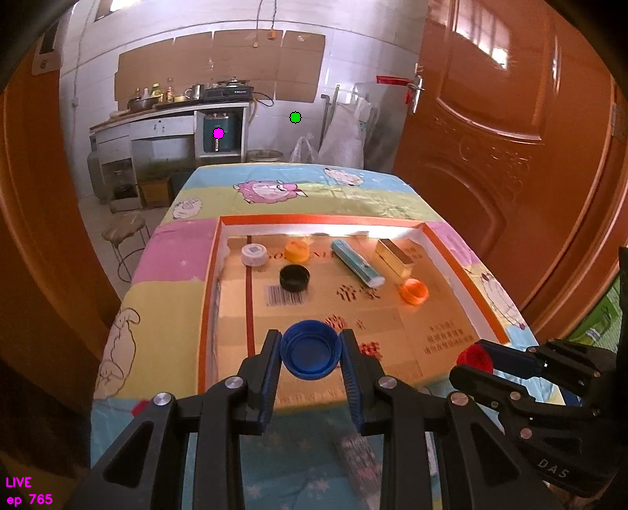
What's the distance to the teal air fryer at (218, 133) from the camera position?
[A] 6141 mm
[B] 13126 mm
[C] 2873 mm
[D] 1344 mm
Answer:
D
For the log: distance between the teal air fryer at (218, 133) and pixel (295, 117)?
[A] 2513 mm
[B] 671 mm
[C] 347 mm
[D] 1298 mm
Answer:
B
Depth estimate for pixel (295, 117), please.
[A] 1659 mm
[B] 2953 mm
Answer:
A
